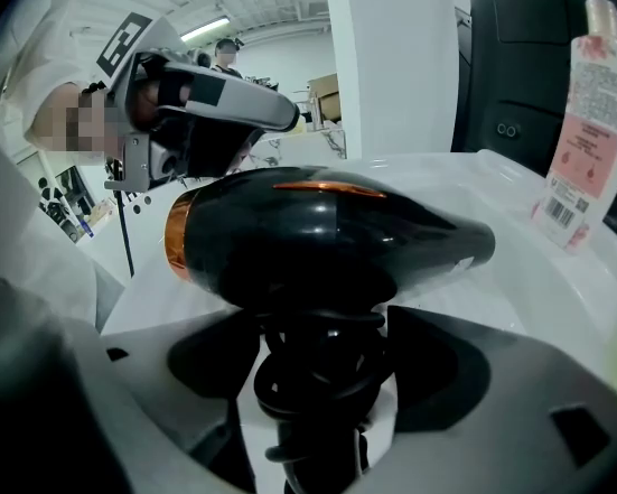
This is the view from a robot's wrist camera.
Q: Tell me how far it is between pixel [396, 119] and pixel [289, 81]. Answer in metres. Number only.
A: 3.331
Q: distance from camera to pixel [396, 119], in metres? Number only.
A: 0.263
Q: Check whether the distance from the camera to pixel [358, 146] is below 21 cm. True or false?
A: False
